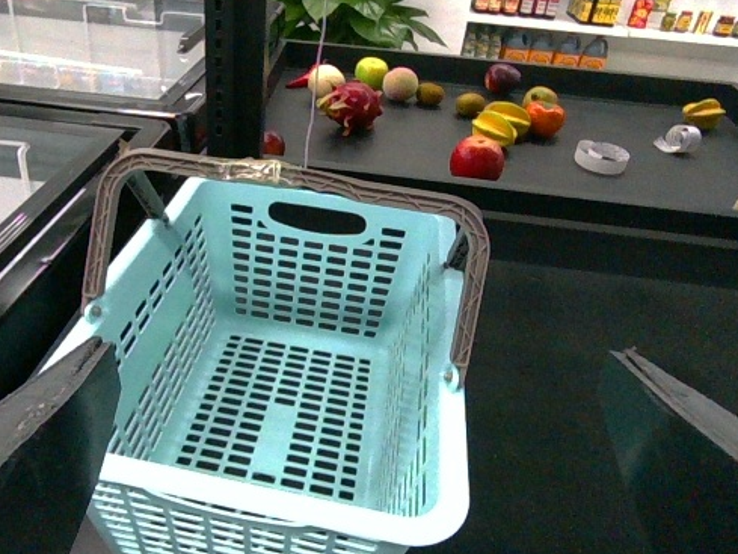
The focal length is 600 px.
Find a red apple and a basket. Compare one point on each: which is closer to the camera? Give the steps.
Red apple: pixel (477, 156), depth ~ 109.4 cm
Basket: pixel (290, 325), depth ~ 73.2 cm
Depths: 73.2 < 109.4
Closer: basket
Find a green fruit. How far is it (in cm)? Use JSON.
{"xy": [471, 103], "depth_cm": 141.9}
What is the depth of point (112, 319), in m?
0.468
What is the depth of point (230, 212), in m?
0.666
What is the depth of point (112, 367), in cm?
9.6
